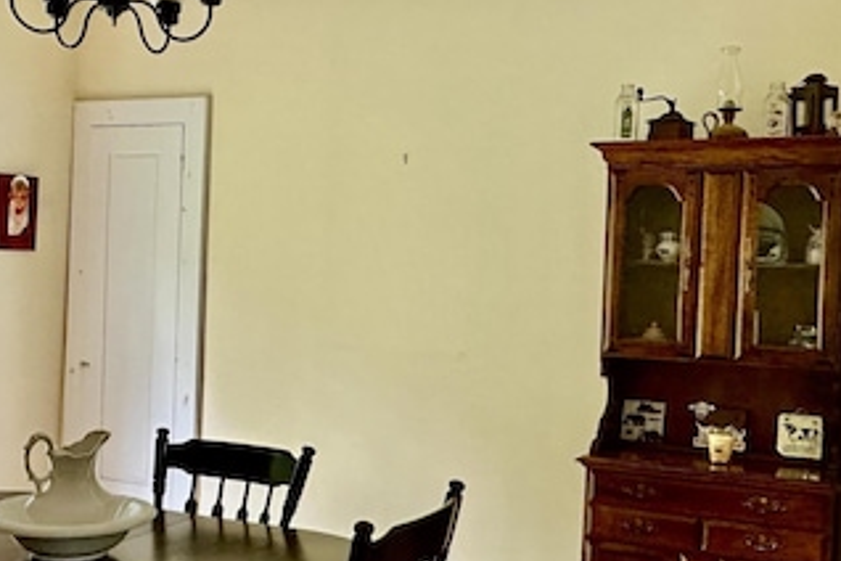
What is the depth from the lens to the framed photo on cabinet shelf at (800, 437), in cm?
376.6
